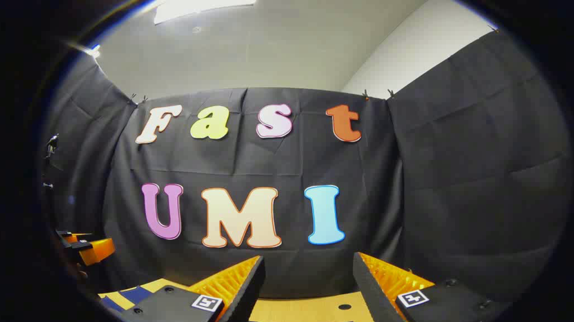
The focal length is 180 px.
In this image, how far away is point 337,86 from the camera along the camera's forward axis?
2706mm

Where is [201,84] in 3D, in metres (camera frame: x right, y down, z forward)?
(-1.454, -1.466, 2.475)

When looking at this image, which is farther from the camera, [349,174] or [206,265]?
[349,174]

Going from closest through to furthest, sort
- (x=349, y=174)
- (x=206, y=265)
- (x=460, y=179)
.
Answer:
1. (x=460, y=179)
2. (x=206, y=265)
3. (x=349, y=174)

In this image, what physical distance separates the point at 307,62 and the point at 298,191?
227.6cm

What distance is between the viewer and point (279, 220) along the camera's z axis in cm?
72.7

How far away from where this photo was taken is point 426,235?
1.951ft

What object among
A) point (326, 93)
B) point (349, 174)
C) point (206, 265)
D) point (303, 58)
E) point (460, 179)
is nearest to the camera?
point (460, 179)

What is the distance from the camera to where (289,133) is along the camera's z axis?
0.91 metres

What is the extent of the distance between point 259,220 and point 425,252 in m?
0.84

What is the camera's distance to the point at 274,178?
79.7 cm

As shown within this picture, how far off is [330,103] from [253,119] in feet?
1.55

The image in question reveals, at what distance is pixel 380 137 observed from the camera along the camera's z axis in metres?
0.96

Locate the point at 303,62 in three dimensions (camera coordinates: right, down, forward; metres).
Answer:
(0.182, -1.626, 2.199)

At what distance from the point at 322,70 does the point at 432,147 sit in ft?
7.38

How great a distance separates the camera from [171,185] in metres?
0.73

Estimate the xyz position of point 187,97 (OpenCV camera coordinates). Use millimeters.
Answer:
(-675, -488, 984)

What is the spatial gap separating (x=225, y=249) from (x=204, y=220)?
173 mm

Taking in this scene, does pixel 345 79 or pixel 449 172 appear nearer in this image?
pixel 449 172

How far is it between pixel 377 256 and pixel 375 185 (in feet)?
1.43

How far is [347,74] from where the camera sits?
92.57 inches

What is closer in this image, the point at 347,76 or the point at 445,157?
the point at 445,157
